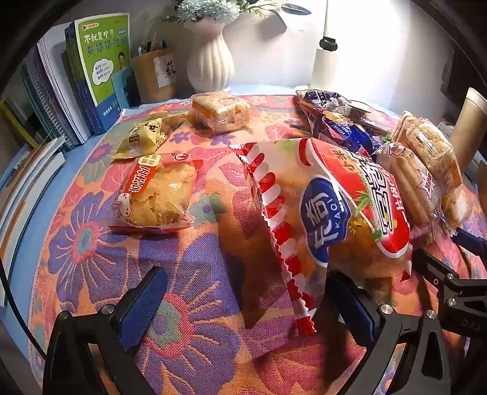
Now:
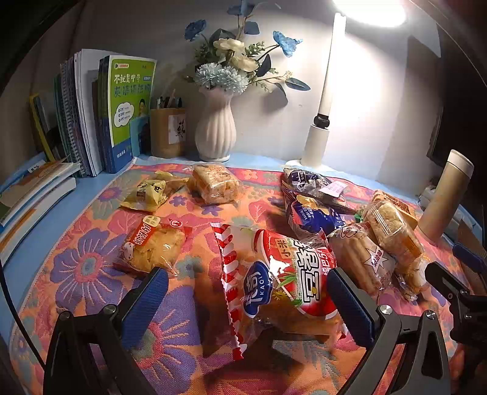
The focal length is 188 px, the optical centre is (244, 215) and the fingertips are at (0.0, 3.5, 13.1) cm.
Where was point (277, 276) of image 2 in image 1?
[350, 197]
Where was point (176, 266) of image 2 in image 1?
[191, 211]
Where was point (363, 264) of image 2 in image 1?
[415, 189]
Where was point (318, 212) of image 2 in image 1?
[354, 128]
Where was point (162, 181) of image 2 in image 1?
[157, 119]
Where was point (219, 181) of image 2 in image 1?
[227, 105]
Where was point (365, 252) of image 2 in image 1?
[415, 174]
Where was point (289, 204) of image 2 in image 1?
[316, 122]
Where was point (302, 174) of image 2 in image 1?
[321, 93]
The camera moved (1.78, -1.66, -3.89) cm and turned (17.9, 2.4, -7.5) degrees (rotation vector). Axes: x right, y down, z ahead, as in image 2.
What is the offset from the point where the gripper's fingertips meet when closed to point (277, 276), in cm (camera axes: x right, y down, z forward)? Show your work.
Same point in image 1: (350, 197)
Lens distortion: too large to triangulate
Depth ≈ 10.0 cm
Right of the camera ≈ 1.8 cm
Down from the camera ≈ 3.4 cm
Offset = (right, down, depth) - fingertips = (1.8, 3.4, 10.0) - (0.0, 3.5, 13.1) = (1.8, -0.1, -3.1) cm
Between the fingers? maybe
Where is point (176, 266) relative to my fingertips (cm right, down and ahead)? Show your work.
Same point in image 1: (191, 211)
Lens distortion: small
Without the rotation = (191, 211) rotated by (-17.9, -2.4, 7.5) degrees = (177, 264)
Disparity in y = 264 - 266 = -2 px, too small to triangulate
Depth ≈ 16.8 cm
Right of the camera ≈ -6.5 cm
Down from the camera ≈ 5.0 cm
Offset = (right, down, depth) - fingertips = (-6.5, 5.0, 16.8) - (0.0, 3.5, 13.1) = (-6.5, 1.5, 3.7) cm
Between the fingers? no
